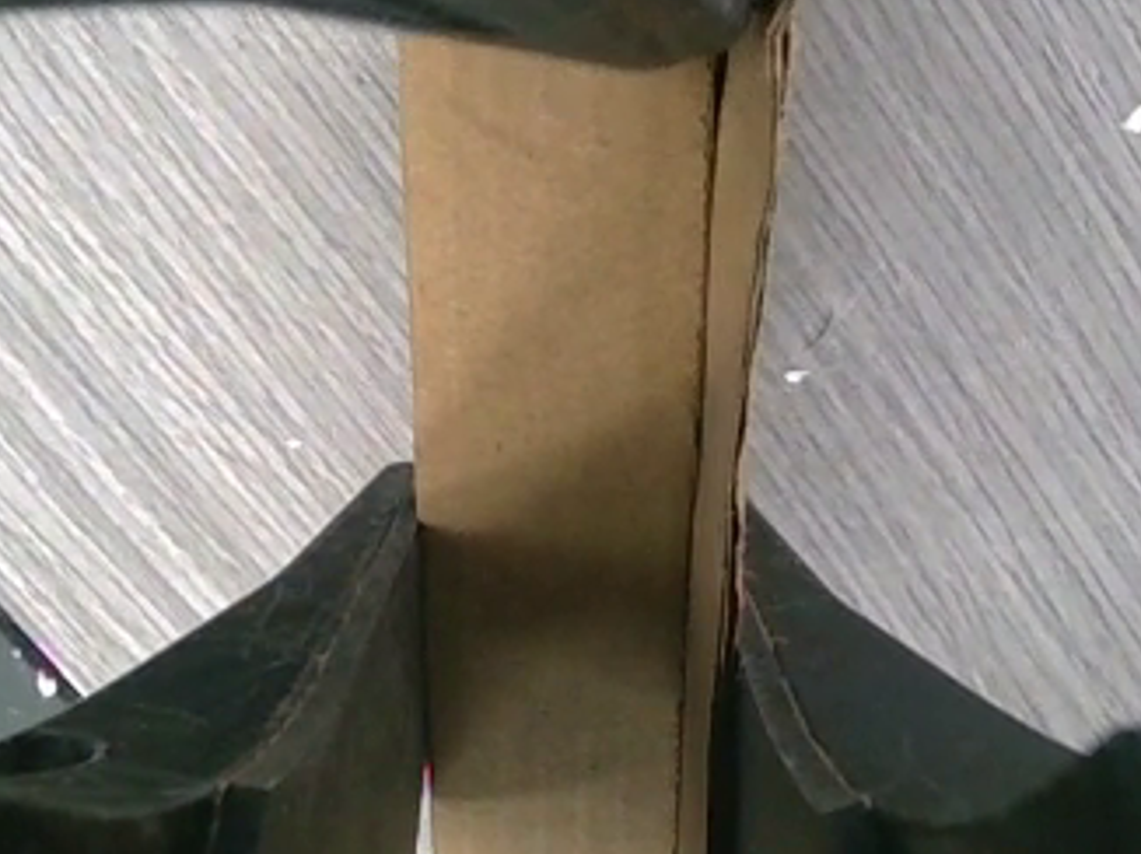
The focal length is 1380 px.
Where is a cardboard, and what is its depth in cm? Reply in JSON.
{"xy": [593, 204], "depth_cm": 10.9}
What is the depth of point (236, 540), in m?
0.218
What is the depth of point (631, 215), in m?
0.109
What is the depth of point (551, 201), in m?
0.109
